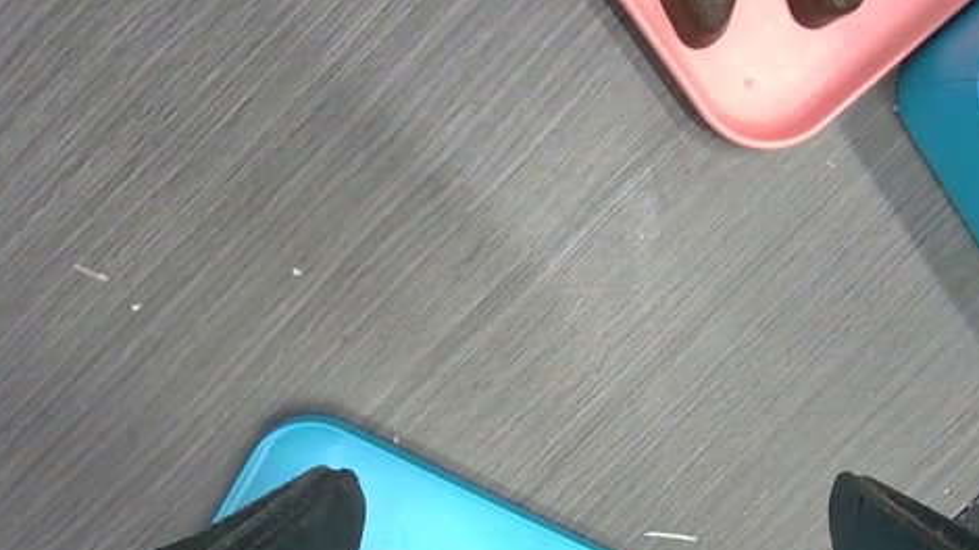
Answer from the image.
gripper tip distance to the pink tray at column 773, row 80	21.8 cm
